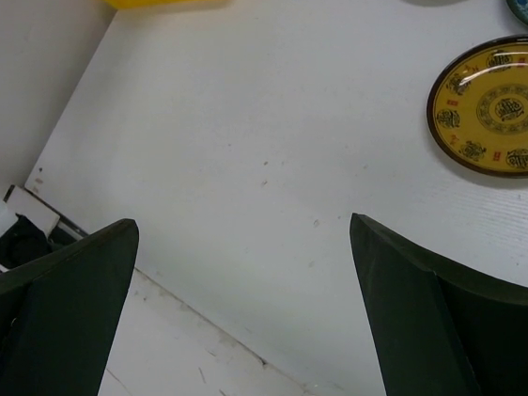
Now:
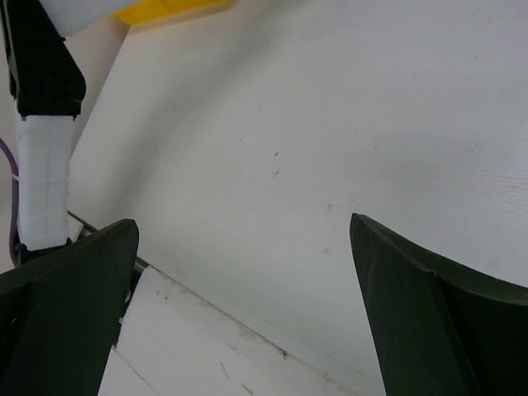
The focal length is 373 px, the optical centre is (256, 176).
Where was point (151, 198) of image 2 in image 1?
[133, 194]
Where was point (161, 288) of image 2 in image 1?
[139, 288]
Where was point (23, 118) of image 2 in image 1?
moved
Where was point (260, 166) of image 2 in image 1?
[249, 174]
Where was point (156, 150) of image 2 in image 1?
[140, 145]
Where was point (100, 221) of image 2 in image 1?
[74, 214]
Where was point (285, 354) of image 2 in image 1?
[264, 363]
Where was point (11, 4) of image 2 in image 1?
moved
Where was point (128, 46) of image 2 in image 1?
[113, 31]
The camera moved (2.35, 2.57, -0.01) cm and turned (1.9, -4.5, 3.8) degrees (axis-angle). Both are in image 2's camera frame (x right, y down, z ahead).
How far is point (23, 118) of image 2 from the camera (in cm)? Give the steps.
Match in image 1: it moved, so can't triangulate
Estimated depth ≈ 40.3 cm
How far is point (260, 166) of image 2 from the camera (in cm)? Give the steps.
Match in image 1: (249, 174)
Lens distortion: small
Without the rotation = (249, 174) rotated by (-1.9, 4.5, -3.8) degrees = (279, 186)
Shift in y = 186 - 166 = 20 px
Pixels from centre = 186 - 176 = 10 px
Depth = (focal length * move down - pixels from centre * move ahead) / shift = (373 * 2.57 - 10 * (-0.01)) / 20 = (958.61 - (-0.1)) / 20 = 958.71 / 20 = 47.9 cm
